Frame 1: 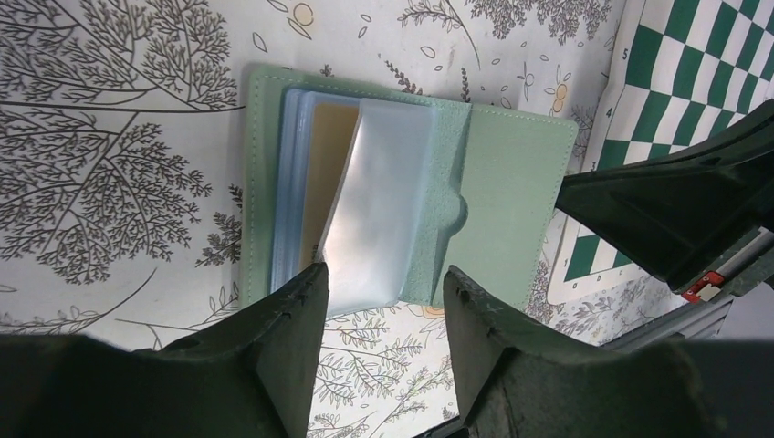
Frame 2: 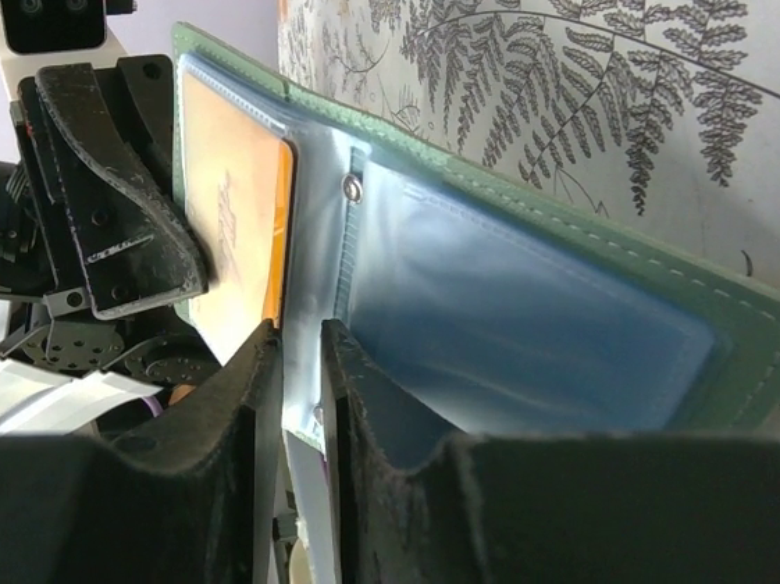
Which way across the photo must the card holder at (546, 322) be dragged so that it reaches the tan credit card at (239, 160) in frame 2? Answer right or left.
left
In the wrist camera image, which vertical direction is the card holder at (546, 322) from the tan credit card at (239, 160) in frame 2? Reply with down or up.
down
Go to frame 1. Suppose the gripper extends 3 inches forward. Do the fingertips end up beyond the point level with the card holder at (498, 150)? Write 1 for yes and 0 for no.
1
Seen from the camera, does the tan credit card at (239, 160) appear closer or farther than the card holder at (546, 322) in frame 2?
farther
